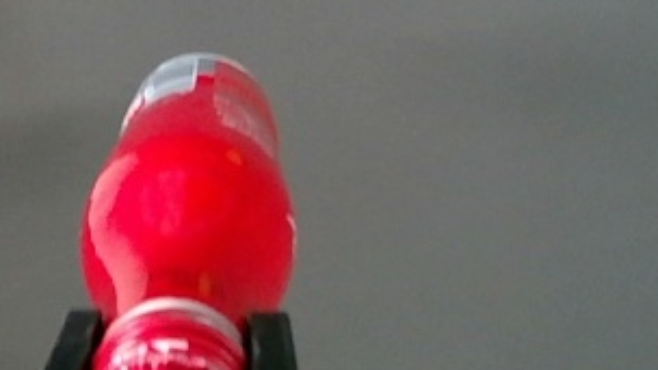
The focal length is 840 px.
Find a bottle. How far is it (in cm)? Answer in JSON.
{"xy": [187, 221], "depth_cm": 16.3}
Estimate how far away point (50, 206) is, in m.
0.577
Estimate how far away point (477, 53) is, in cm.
57.3
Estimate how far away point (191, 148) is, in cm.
18.0
